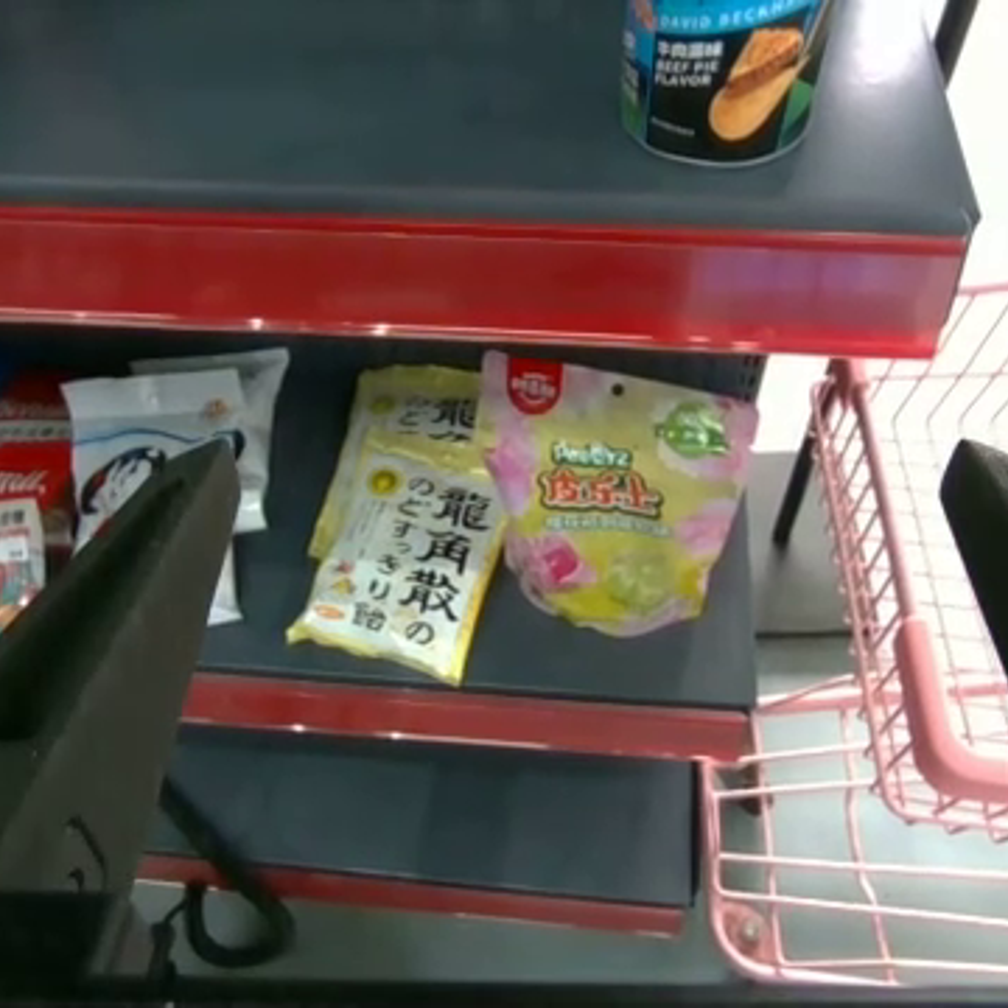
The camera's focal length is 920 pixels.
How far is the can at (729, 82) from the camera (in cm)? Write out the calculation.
Actual size ≈ 5.8 cm
Edge pixels: (623, 82), (813, 82)
Size in pixels = 813 − 623 = 190 px
Distance = focal length × actual size ÷ size in pixels = 920 × 5.8 ÷ 190 = 28.1 cm
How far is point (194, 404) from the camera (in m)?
0.735
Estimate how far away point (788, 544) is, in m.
1.256
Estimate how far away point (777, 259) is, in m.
0.290
